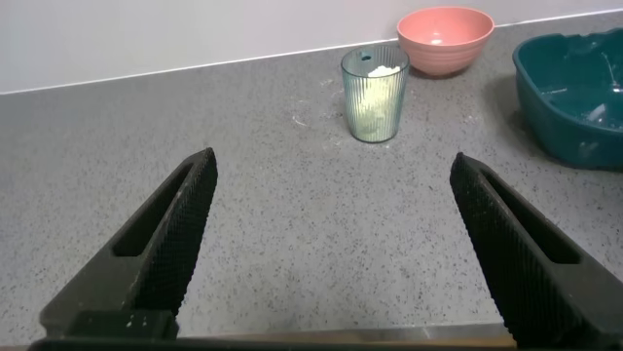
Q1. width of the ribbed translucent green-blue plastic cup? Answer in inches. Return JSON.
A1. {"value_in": 2.8}

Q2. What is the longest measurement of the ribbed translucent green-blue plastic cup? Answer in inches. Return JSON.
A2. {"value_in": 5.0}

